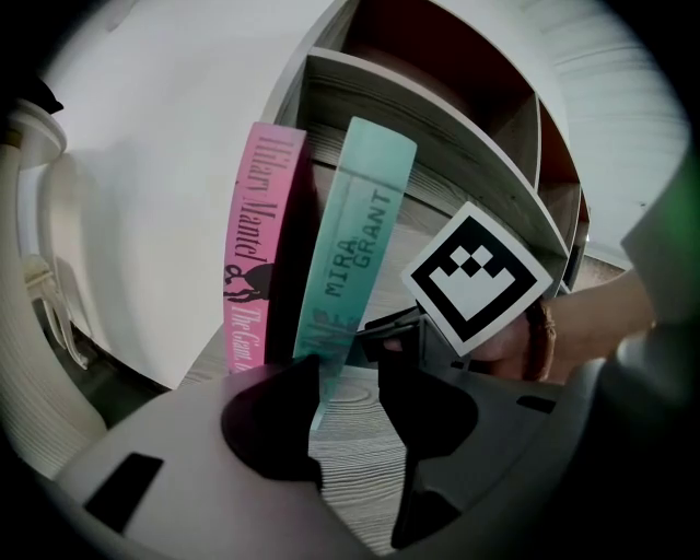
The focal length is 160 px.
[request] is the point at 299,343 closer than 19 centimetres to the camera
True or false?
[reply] true
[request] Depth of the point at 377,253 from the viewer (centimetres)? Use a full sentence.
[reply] The depth of the point at 377,253 is 7 centimetres.
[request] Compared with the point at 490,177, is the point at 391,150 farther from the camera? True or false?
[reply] false
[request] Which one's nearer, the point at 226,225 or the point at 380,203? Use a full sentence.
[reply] The nearer to the camera, of the point at 226,225 and the point at 380,203, is the point at 380,203.
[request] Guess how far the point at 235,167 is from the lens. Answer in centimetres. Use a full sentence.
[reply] Along the camera's viewing axis, the point at 235,167 is 19 centimetres out.
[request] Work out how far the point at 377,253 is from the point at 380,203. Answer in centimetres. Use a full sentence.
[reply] distance from the point at 377,253 to the point at 380,203 is roughly 2 centimetres
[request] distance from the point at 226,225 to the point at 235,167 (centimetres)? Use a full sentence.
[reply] The distance from the point at 226,225 to the point at 235,167 is 9 centimetres.
